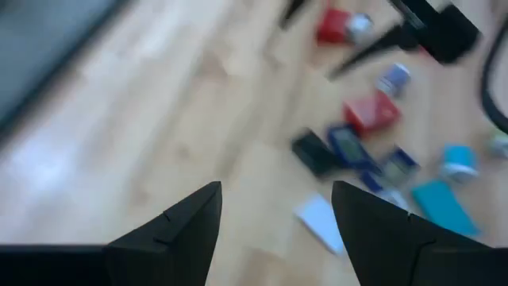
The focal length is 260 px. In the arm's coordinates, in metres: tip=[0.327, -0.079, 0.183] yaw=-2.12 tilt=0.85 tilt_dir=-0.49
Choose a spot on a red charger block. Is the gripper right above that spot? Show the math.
Red charger block: pixel (371, 112)
Where the gripper would land: (278, 249)
Offset right in the image ≈ 0.126 m
Offset up in the image ≈ 0.159 m
Image right, in the arm's axes = (cos(yaw), sin(yaw)) = (cos(-2.12), sin(-2.12)) = (-0.522, -0.853)
Image up, in the arm's axes = (-sin(yaw), cos(yaw)) = (0.853, -0.522)
Move = offset right * image right + offset up * image up = 0.126 * (-0.522, -0.853) + 0.159 * (0.853, -0.522) = (0.070, -0.190) m
Goal = tip + move = (0.327, -0.079) + (0.070, -0.190) = (0.397, -0.269) m
Distance to move = sqrt(0.070^2 + (-0.190)^2) = 0.202 m
Lined up (within 0.02 m)? 0.202 >= 0.02, so no
